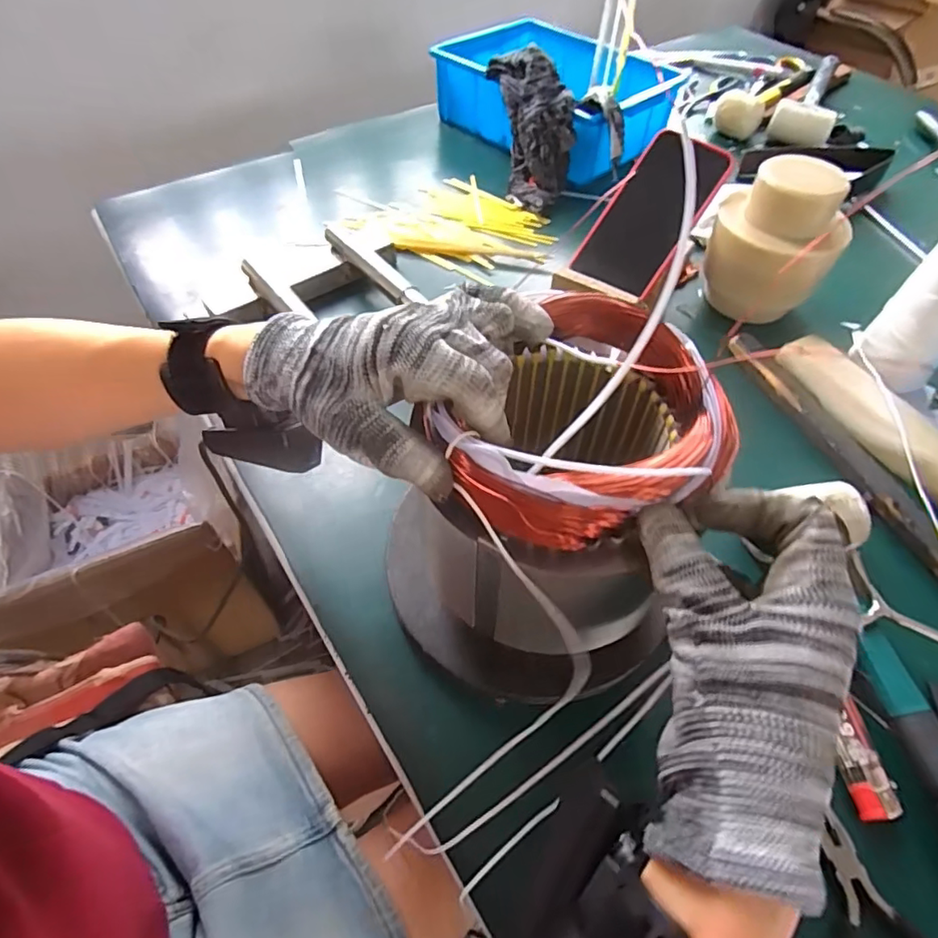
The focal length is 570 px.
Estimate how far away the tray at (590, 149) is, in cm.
74.6
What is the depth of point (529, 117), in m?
0.634
